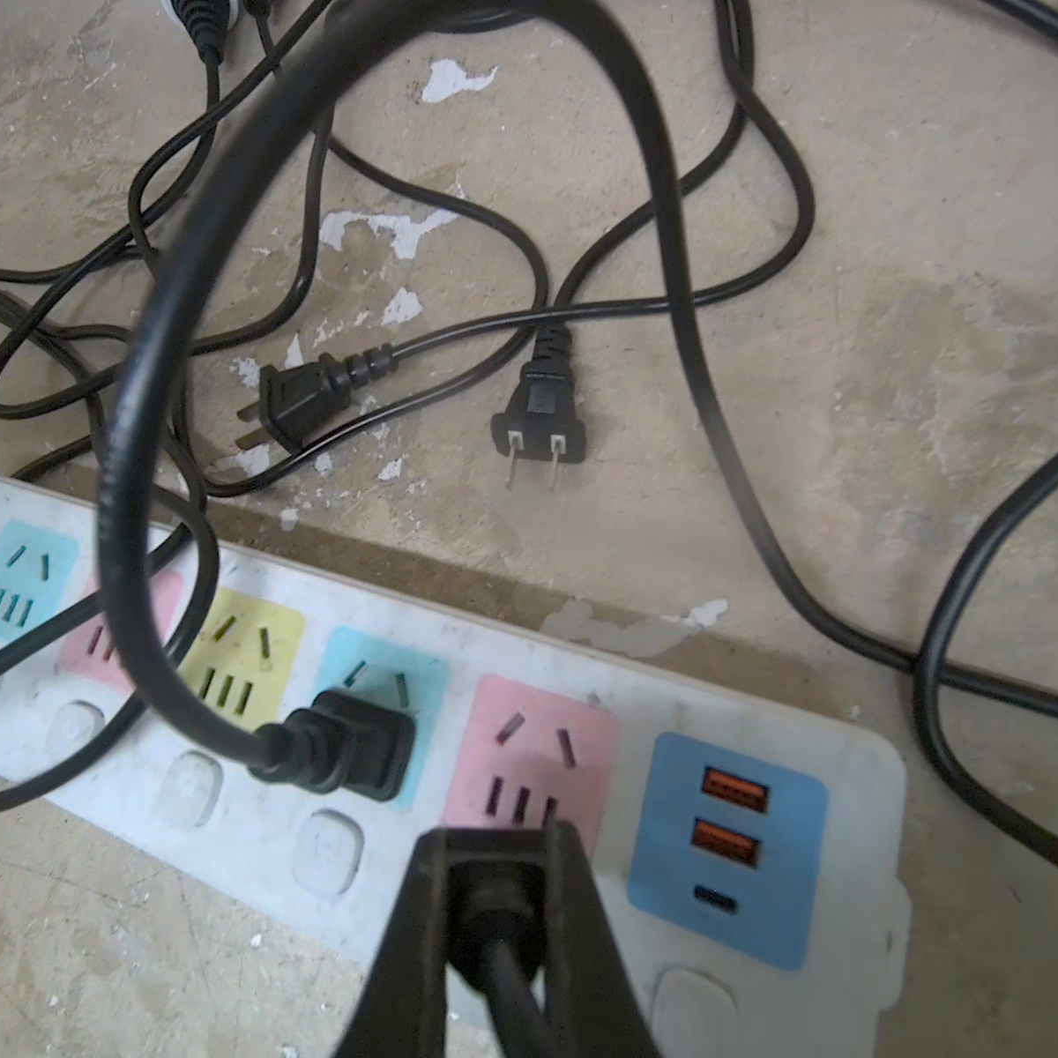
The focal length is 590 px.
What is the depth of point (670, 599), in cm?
16.6
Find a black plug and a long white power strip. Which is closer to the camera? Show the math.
Black plug: at (539, 431), depth ≈ 17.3 cm
Long white power strip: at (733, 802), depth ≈ 12.5 cm
Depths: 12.5 < 17.3
Closer: long white power strip
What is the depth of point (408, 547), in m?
0.191
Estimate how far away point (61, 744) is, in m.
0.165
